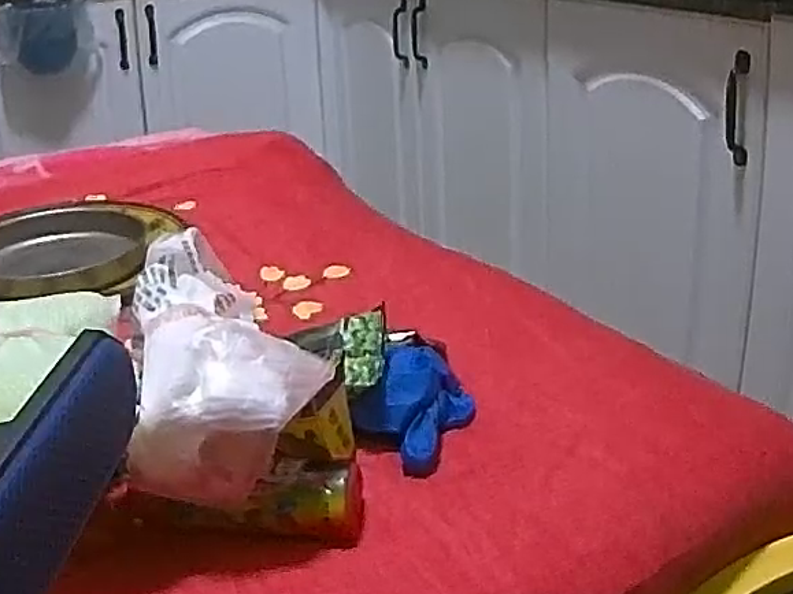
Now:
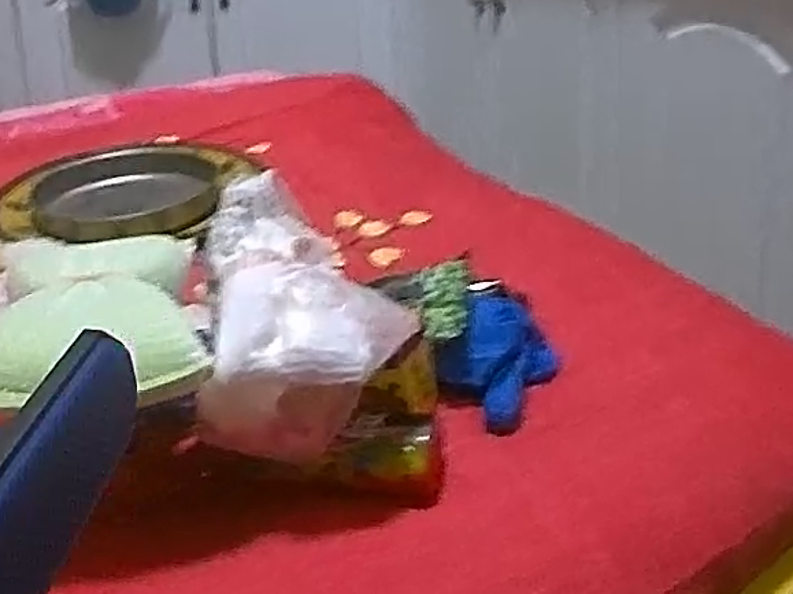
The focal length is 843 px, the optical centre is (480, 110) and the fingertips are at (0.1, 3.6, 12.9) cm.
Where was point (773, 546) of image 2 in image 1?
[688, 580]
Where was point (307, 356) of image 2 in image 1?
[227, 404]
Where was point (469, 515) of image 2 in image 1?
[390, 555]
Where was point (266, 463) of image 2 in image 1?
[192, 508]
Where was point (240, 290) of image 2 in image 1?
[162, 343]
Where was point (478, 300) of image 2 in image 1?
[395, 349]
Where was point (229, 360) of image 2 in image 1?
[152, 410]
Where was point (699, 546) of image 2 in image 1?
[614, 581]
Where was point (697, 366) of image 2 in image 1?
[612, 410]
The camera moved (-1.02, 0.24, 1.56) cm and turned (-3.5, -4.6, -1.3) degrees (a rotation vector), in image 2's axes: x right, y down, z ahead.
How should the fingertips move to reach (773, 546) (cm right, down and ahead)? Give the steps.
Same point in image 1: (688, 580)
Lens distortion: too large to triangulate
Depth: about 29.0 cm
Right of the camera: about 11.7 cm
Down from the camera: about 17.5 cm
Offset = (right, down, depth) - fingertips = (11.7, 17.5, 29.0) - (0.1, 3.6, 12.9) = (11.6, 13.9, 16.1) cm
Would closing now pinch that exact spot? no
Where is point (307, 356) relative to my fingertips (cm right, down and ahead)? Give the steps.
Same point in image 1: (227, 404)
Lens distortion: too large to triangulate
Depth: about 26.1 cm
Right of the camera: about -5.6 cm
Down from the camera: about 8.0 cm
Offset = (right, down, depth) - fingertips = (-5.6, 8.0, 26.1) - (0.1, 3.6, 12.9) = (-5.7, 4.4, 13.2) cm
Would closing now pinch that exact spot? no
